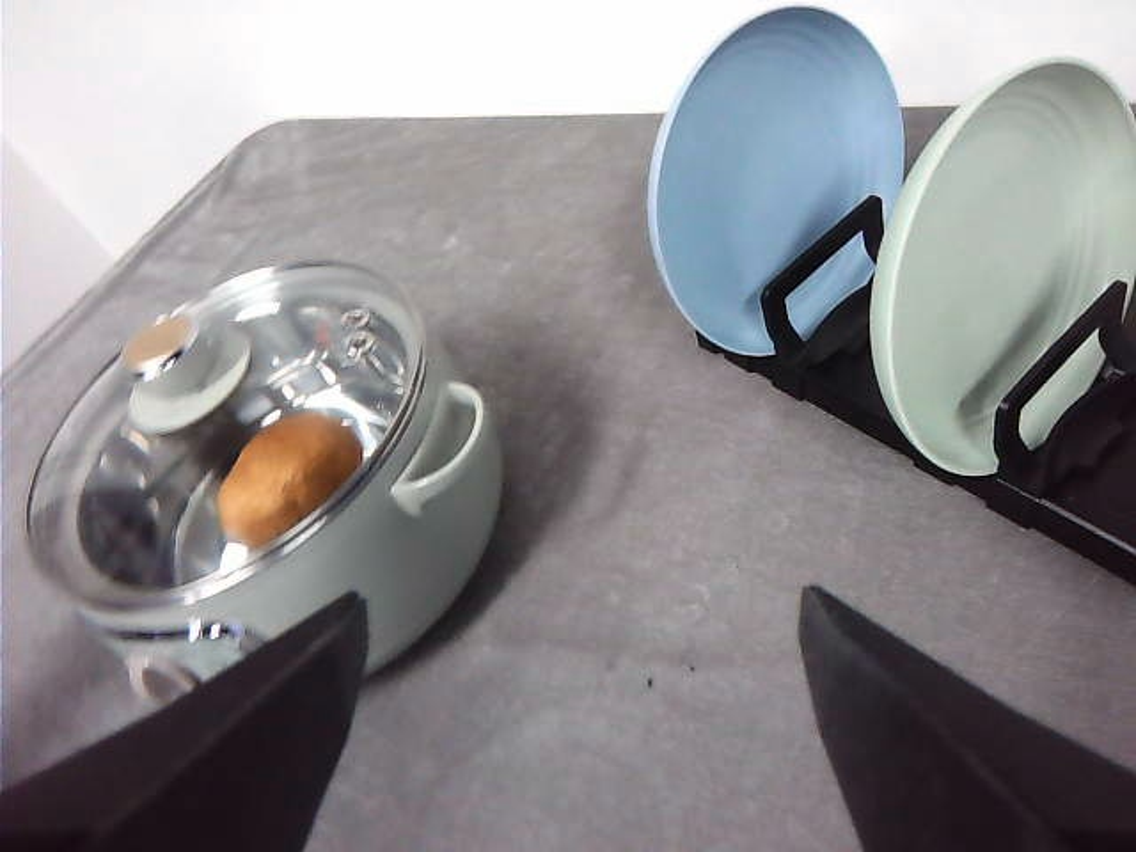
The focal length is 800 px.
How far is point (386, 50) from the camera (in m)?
0.882
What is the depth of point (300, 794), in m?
0.101
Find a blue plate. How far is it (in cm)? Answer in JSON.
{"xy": [783, 128], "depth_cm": 49.7}
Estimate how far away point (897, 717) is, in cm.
9.4
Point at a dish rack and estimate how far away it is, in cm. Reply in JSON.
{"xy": [1067, 489], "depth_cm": 41.9}
